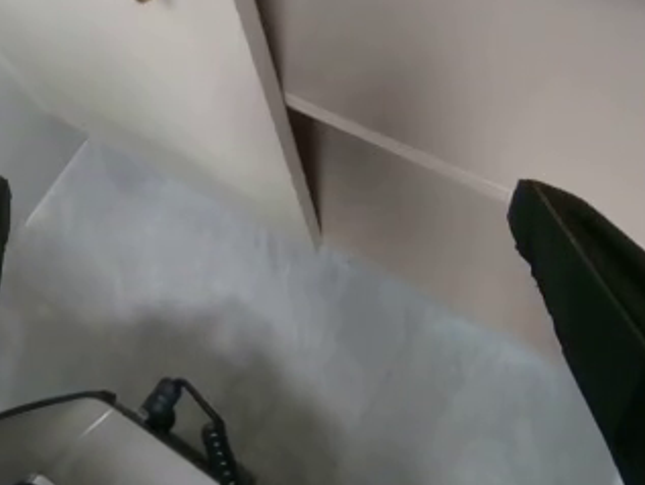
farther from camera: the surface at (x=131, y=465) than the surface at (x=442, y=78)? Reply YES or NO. YES
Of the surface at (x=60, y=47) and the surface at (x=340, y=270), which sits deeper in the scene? the surface at (x=340, y=270)
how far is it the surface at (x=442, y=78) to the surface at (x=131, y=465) 43.3 cm
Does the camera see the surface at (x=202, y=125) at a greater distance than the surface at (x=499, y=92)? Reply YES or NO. YES
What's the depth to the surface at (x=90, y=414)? 62.3 cm
